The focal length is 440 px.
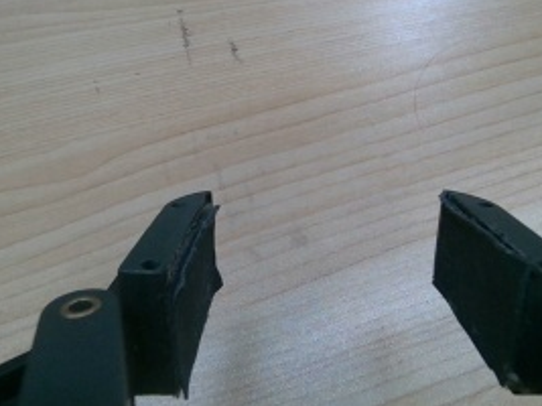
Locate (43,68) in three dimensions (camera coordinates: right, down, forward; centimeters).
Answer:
(-10.6, -6.3, 20.6)

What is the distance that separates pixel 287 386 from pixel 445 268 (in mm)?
58

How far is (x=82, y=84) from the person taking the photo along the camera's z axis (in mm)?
198

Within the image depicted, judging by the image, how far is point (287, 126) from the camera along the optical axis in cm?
17.8

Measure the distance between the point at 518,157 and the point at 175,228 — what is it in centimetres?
14.0

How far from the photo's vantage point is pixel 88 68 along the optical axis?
204mm

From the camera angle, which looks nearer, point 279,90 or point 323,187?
point 323,187

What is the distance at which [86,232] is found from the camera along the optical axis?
15.9 cm

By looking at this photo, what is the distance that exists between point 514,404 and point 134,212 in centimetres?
13.6

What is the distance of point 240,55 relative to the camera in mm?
202

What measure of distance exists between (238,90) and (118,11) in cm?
8.7

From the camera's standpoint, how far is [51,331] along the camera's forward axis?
62mm

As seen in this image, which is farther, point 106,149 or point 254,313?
point 106,149

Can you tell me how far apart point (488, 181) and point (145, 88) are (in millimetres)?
146

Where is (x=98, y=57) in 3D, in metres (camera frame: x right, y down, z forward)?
(-0.081, -0.068, 0.207)

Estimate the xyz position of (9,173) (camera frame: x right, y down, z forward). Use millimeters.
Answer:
(-103, -12, 175)

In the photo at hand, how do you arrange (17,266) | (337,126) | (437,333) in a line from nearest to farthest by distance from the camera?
(437,333)
(17,266)
(337,126)

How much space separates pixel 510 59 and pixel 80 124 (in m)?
0.189

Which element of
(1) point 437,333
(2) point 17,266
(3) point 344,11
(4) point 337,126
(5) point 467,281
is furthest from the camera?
(3) point 344,11

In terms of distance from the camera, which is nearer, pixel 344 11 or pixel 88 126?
pixel 88 126

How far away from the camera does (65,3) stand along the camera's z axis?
0.758ft

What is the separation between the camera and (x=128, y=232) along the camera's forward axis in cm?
15.8

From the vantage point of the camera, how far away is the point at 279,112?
0.183 metres
